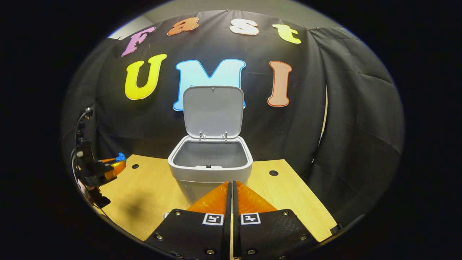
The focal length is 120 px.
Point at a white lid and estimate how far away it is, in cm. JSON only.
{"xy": [212, 102], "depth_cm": 33.8}
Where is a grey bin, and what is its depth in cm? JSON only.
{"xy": [210, 160], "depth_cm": 43.0}
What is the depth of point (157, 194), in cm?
35.8
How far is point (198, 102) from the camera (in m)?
0.33
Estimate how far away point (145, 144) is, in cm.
58.5
